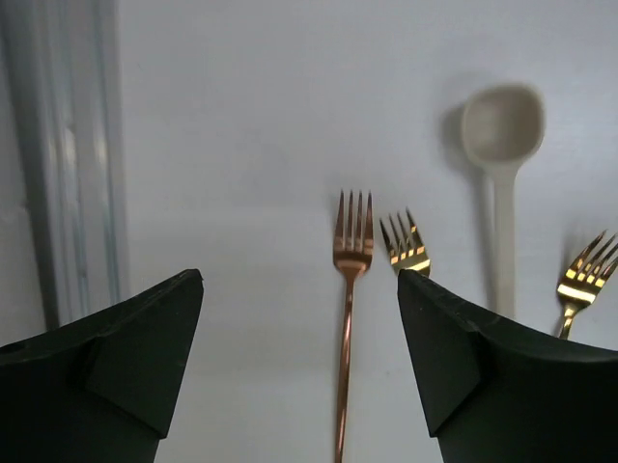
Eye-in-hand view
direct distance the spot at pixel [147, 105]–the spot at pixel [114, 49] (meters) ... 0.05
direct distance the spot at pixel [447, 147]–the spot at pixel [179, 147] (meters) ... 0.18
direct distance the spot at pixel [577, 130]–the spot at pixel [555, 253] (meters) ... 0.08
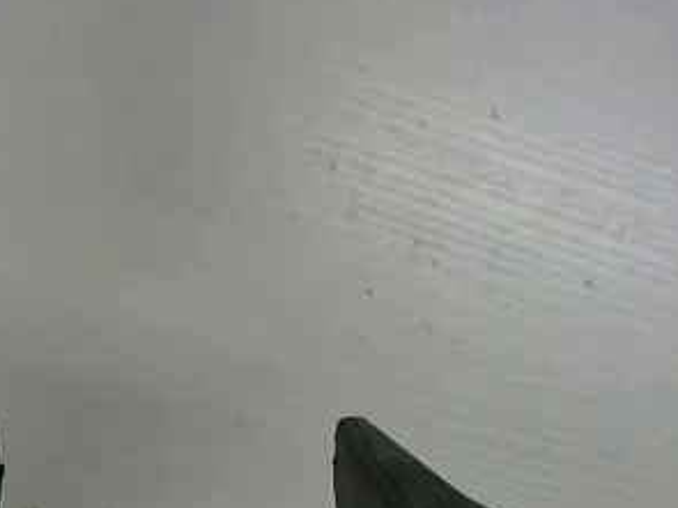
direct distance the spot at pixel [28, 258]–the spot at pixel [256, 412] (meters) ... 0.08
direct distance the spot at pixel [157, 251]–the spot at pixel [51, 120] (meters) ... 0.05
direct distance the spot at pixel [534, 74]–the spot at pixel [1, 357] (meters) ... 0.18
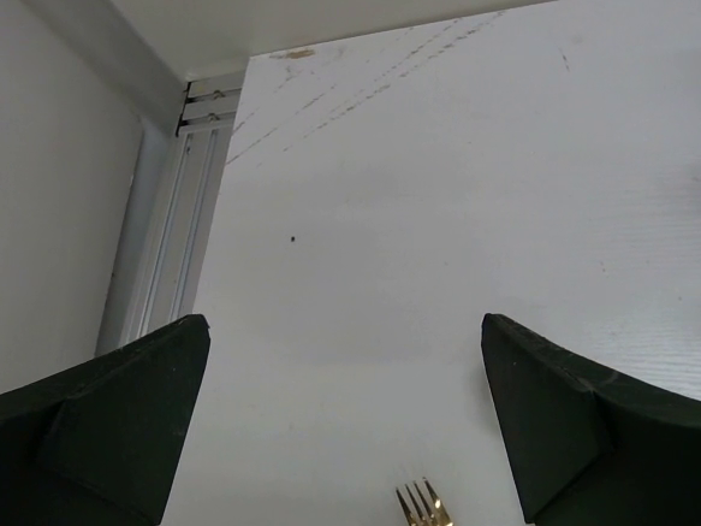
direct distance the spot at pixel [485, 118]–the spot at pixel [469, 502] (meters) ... 0.27
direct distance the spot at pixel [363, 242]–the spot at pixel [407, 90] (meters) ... 0.14
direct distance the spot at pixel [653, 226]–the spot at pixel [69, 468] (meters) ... 0.33
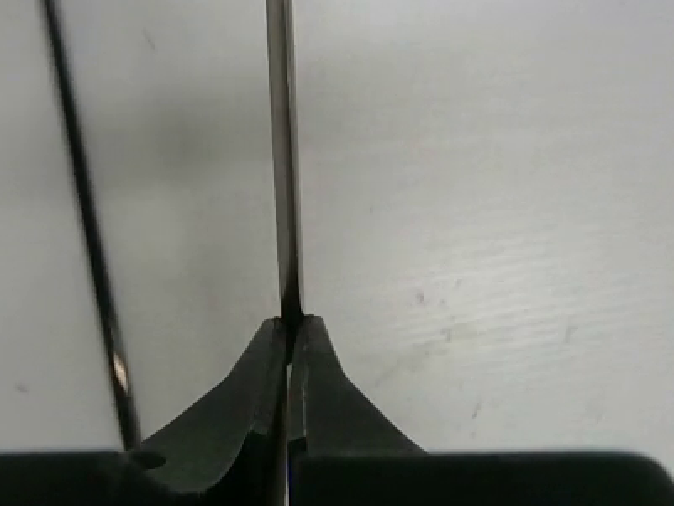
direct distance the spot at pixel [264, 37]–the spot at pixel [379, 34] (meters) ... 0.04
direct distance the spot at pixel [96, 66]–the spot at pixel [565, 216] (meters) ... 0.16
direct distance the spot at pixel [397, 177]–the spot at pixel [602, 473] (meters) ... 0.20
